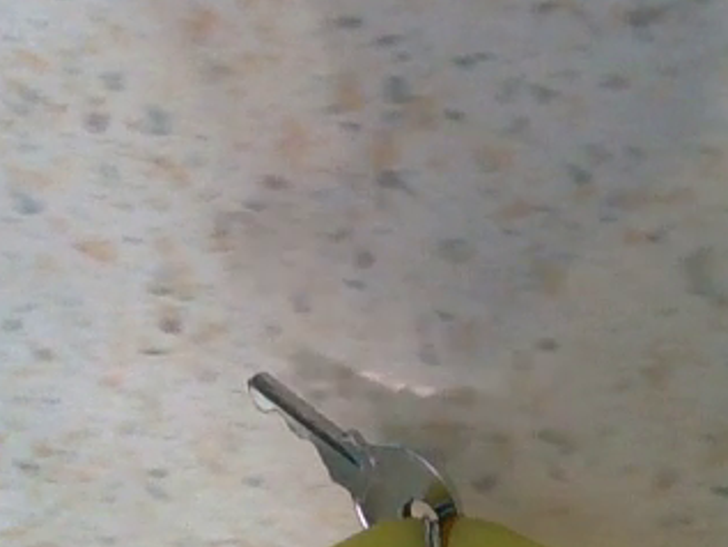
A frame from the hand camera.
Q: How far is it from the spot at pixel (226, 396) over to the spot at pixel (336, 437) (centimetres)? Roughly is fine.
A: 2cm.
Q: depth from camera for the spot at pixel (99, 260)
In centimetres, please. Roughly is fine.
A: 12cm.
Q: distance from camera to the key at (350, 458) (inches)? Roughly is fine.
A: 4in.
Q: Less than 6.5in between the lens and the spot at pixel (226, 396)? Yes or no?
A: Yes.
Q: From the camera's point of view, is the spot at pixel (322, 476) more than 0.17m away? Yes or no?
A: No.
